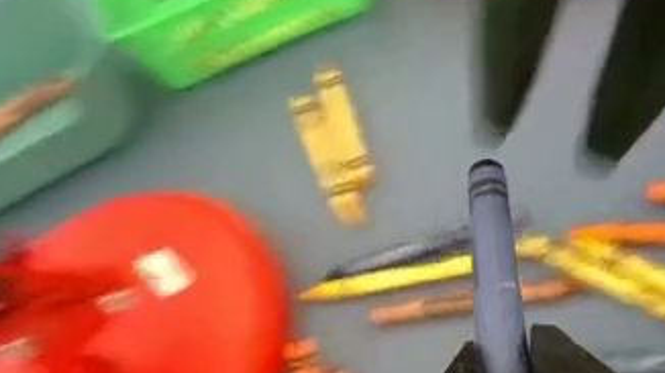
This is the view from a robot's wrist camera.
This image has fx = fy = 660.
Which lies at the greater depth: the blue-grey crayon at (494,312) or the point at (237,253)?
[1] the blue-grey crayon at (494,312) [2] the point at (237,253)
[2]
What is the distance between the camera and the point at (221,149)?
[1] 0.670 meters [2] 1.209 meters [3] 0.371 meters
[3]
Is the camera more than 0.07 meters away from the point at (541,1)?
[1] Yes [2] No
[1]
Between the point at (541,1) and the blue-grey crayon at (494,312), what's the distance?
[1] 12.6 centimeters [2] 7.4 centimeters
[2]
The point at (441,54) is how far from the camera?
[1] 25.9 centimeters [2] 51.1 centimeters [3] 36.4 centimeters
[3]
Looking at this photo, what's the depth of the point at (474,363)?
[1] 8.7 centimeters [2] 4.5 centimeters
[1]
